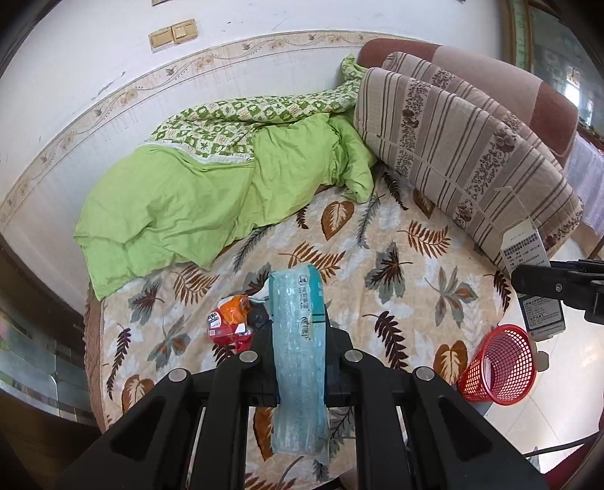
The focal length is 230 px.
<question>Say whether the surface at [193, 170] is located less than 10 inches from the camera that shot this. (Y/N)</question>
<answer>N</answer>
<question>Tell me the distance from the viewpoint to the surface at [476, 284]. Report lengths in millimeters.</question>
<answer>Around 483 millimeters.</answer>
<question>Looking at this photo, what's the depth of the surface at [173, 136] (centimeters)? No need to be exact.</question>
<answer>The depth is 60 centimeters.</answer>
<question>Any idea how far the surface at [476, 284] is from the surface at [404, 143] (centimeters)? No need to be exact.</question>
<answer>46 centimeters</answer>
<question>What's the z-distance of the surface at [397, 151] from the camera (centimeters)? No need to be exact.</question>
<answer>Roughly 65 centimeters.</answer>
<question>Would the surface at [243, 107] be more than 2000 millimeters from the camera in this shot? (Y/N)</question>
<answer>N</answer>
